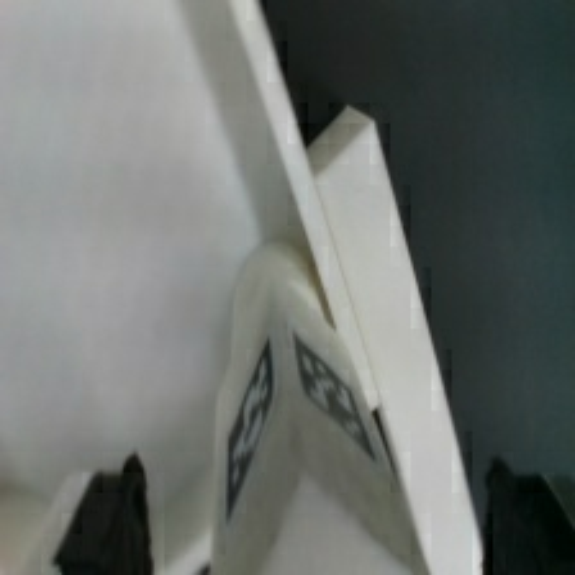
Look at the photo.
- In this picture, how far from the camera is the spot at pixel (494, 211)?
1. 16.5 cm
2. 9.6 cm
- 1
- In this picture, how far from the camera is the spot at pixel (517, 245)?
1. 11.6 cm
2. 16.9 cm
3. 7.9 cm
4. 24.8 cm
- 2
- In this picture, how far from the camera is the spot at pixel (57, 337)?
1. 9.3 cm
2. 5.9 cm
3. 23.3 cm
4. 14.8 cm
- 4
